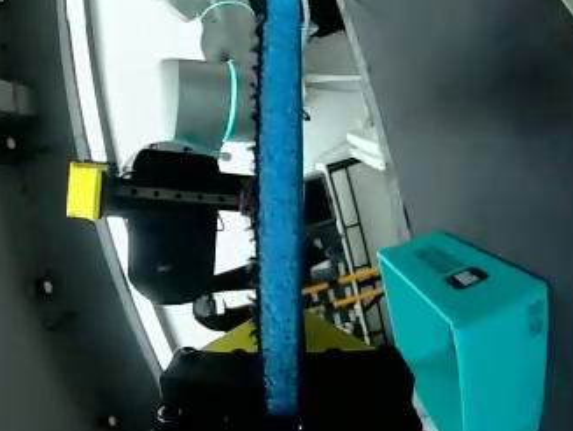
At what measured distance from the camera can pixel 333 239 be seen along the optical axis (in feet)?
9.227

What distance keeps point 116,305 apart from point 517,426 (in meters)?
3.250

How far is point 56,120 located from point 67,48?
0.635 m

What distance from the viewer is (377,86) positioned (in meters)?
0.852

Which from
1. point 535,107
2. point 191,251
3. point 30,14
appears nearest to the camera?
point 191,251

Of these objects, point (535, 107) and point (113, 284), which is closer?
point (535, 107)

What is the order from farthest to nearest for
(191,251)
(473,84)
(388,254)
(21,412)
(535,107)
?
(21,412) → (388,254) → (473,84) → (535,107) → (191,251)

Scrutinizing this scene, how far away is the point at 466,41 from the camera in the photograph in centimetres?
40.8

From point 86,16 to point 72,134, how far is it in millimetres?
1181

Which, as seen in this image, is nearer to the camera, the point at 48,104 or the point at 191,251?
the point at 191,251

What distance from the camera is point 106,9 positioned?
111.60 inches

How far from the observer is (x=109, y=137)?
3.069m

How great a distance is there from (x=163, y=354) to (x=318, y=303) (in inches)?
58.48

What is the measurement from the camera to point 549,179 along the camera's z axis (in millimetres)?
334

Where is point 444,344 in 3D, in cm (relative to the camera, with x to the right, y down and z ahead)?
(36.5, 31.0, 77.8)

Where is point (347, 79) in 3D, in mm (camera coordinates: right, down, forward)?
(488, -1065, 2757)

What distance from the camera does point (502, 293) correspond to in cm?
40.6

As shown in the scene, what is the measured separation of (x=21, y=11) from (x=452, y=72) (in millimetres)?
3776

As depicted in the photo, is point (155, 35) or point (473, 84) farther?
point (155, 35)

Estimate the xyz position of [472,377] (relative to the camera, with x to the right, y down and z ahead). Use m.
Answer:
(0.226, 0.207, 0.387)

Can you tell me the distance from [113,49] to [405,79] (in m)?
3.175

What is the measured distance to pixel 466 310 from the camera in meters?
0.405

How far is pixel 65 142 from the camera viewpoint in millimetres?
2734
